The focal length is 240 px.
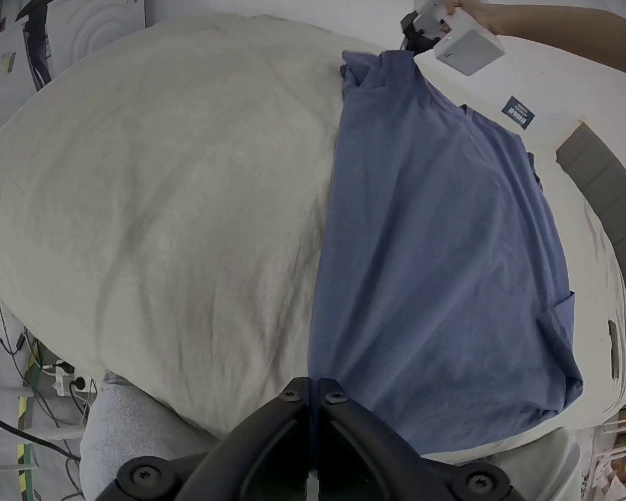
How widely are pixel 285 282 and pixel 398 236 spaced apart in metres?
0.100

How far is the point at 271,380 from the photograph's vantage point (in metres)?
0.126

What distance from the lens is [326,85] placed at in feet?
1.021

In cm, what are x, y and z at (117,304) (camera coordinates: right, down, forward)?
(-13.2, 3.3, 12.3)

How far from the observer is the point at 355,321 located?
5.89 inches

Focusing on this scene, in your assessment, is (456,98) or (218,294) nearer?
(218,294)

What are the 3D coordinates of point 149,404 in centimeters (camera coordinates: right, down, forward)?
(-10.2, 9.1, 10.4)

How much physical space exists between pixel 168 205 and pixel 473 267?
0.876 ft

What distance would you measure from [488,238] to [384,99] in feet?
0.795

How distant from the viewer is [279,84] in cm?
28.5

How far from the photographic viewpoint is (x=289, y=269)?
16.0cm

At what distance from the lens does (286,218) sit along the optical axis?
17.8 centimetres

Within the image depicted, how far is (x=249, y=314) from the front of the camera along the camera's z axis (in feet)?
0.463

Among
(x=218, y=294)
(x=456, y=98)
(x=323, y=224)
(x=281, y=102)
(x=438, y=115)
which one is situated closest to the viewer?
(x=218, y=294)

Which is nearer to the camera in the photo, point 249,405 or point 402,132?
point 249,405

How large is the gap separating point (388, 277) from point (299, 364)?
8.9 cm

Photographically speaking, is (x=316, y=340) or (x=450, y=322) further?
(x=450, y=322)

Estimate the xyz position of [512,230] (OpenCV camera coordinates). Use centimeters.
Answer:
(25.4, -3.2, 23.7)

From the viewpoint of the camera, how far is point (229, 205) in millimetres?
174

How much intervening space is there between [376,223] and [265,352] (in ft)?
0.427

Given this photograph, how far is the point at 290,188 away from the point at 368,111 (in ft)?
0.583

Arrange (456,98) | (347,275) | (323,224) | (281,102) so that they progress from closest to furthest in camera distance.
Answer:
(347,275) → (323,224) → (281,102) → (456,98)

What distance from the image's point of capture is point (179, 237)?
15.4 cm
